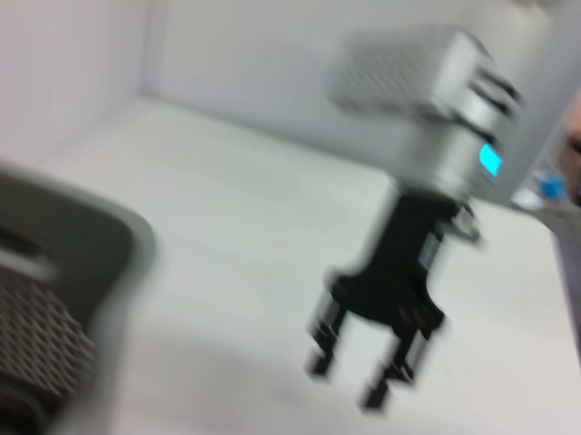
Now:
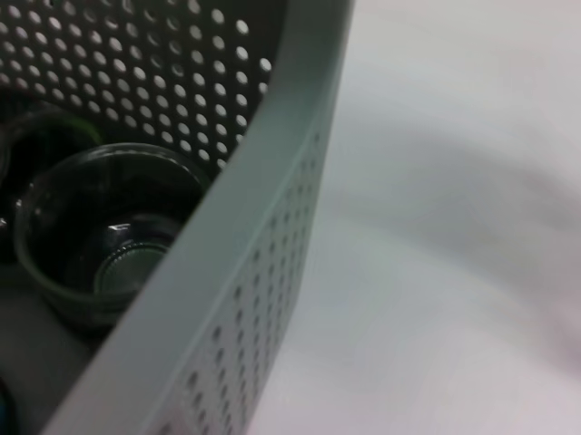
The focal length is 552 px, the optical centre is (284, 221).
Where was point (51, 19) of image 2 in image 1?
out of view
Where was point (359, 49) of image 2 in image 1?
[191, 291]
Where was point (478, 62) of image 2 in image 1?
[274, 298]
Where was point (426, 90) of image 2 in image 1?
[237, 322]
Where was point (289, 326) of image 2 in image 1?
out of view
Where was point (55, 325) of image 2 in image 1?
out of view
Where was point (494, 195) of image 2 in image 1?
[279, 402]
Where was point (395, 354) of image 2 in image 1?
out of view
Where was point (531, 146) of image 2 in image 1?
[305, 362]
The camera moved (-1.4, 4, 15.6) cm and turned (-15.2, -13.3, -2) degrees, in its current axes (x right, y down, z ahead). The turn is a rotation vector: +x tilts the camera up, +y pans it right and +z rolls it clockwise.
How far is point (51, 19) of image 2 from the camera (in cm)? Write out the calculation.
Same point in image 1: out of view, so can't triangulate
Estimated depth ≈ 23.5 cm
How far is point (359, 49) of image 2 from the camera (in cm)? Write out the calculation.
Same point in image 1: (191, 291)
Lens distortion: small
With the camera's turn undone = (191, 291) rotated by (15.2, 13.3, 2) degrees = (321, 142)
Shift in y = 142 − 49 = 93 px
Pixels from centre = 142 − 221 = -79 px
Depth = (focal length × move down − pixels from centre × move ahead) / shift = (552 × 4 − (-79) × 15.6) / 93 = (2208 − (-1232.4)) / 93 = 3440.4 / 93 = 37.0 cm
